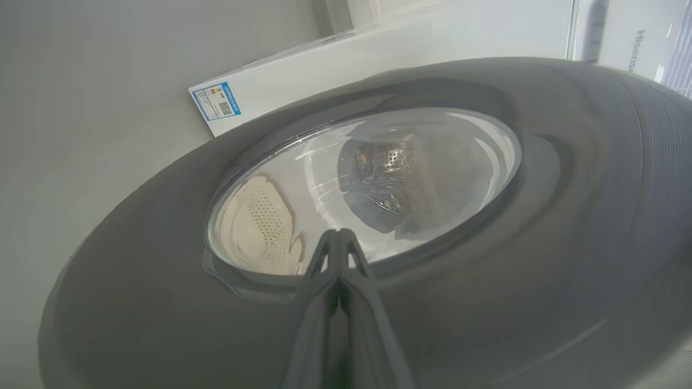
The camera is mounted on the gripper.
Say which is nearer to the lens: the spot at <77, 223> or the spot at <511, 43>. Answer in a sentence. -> From the camera's viewpoint, the closer of the spot at <77, 223> and the spot at <511, 43> is the spot at <511, 43>.
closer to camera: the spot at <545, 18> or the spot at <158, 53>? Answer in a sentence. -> Of the spot at <545, 18> and the spot at <158, 53>, the camera is closer to the spot at <545, 18>.
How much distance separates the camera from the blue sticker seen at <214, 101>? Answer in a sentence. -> The depth of the blue sticker seen at <214, 101> is 0.565 meters.
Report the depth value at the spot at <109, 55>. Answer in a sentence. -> In camera coordinates, the spot at <109, 55> has a depth of 0.458 meters.
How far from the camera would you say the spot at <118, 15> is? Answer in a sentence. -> From the viewpoint of this photo, the spot at <118, 15> is 0.470 meters away.
